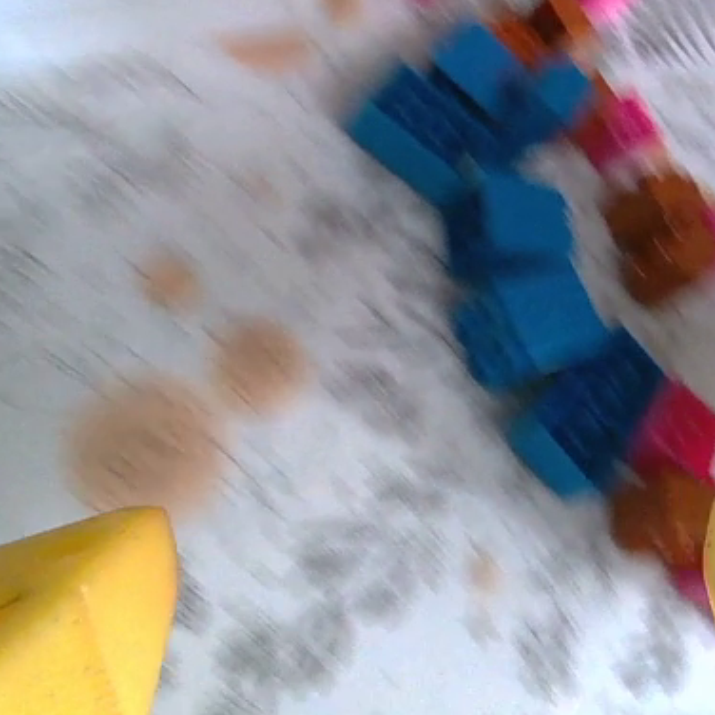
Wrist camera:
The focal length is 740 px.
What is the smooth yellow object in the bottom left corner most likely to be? A gripper finger
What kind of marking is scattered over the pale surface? It has blurry tan and grey spots and blotches.
Determine whether the legos at 525,314 is within 7.2 cm of the end-effector fingertips. no
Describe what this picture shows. A motion-blurred view of blue, pink and brownish-orange blocks on a pale spotted surface, with yellow gripper fingers at the edges.
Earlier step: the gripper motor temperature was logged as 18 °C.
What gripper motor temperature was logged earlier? The logged gripper motor temperature was 18 °C.
